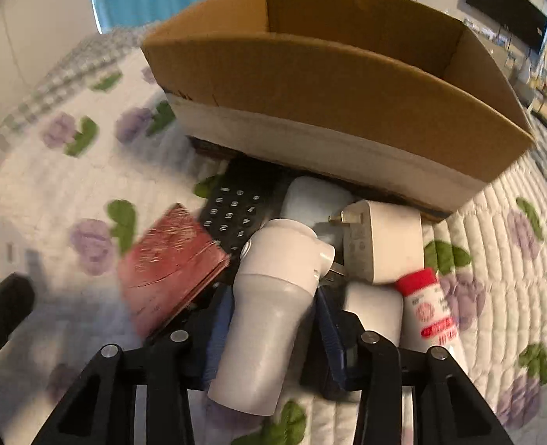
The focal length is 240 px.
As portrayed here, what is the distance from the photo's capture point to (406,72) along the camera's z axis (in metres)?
0.079

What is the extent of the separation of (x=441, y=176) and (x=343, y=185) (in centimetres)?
7.2

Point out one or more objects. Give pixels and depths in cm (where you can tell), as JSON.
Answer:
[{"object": "black remote", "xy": [232, 216], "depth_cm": 16.5}, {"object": "short white cylinder", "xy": [373, 306], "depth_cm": 11.9}, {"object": "red cap", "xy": [417, 282], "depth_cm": 12.6}, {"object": "white pipe fitting", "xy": [275, 306], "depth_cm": 10.3}, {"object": "red packet", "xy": [169, 267]}, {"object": "open cardboard box", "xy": [314, 94], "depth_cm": 11.0}]

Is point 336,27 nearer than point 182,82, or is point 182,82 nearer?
point 182,82

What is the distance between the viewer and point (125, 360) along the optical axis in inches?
2.40

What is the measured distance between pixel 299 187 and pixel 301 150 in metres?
0.028

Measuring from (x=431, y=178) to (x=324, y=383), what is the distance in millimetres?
138

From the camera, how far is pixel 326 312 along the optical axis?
0.313 ft

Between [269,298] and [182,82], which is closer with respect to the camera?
[269,298]

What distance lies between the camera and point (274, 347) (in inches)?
3.76

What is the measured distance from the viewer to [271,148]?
16.3cm

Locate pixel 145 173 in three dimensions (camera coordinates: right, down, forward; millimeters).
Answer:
(-108, -42, 182)

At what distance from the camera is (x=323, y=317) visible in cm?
9.7

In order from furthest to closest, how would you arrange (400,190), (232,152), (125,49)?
1. (125,49)
2. (232,152)
3. (400,190)

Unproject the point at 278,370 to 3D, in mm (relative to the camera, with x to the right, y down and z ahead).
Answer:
(2, 66, 94)

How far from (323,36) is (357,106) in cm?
19.5

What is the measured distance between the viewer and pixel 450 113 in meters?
0.084

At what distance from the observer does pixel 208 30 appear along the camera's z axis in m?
0.131
